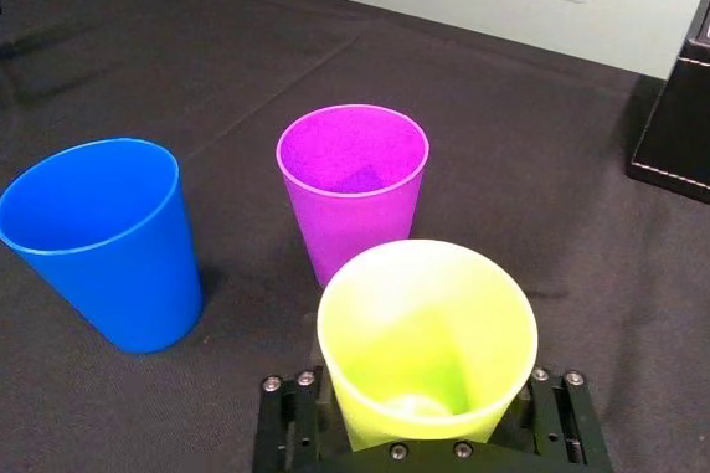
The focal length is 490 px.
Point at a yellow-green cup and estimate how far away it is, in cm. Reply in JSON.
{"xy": [427, 329], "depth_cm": 17.5}
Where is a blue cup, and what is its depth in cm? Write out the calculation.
Position in the image: (93, 217)
Edges: (46, 159), (201, 304)
Apparent size = √((201 - 46)² + (304 - 159)²) = 212 px
True size ≈ 9.0 cm
Distance from the camera = focal length × true size / apparent size = 490 × 9.0 / 212 = 20.8 cm
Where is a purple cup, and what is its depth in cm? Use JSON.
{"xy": [350, 159], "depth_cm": 24.7}
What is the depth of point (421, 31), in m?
0.476
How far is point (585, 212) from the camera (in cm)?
29.5
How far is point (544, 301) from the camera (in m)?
0.247
